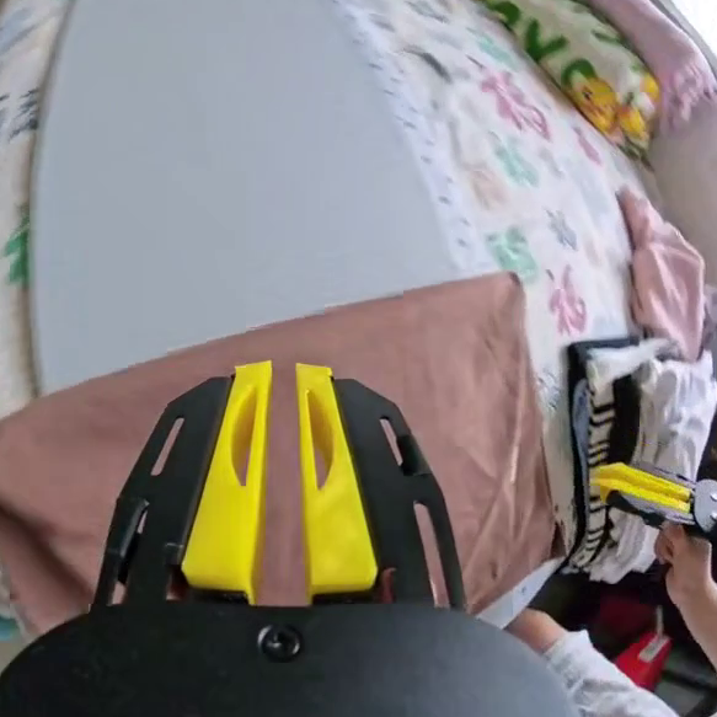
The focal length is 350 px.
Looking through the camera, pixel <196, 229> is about 30 centimeters away.
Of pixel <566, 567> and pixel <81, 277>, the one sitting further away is pixel <566, 567>.
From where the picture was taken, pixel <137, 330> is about 26 centimeters away.
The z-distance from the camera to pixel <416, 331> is 38 centimeters.
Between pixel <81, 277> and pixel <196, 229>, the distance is 12 centimeters.
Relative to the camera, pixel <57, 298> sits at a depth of 24 centimeters.
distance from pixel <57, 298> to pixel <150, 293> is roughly 9 centimeters
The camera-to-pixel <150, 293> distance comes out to 27 centimeters.
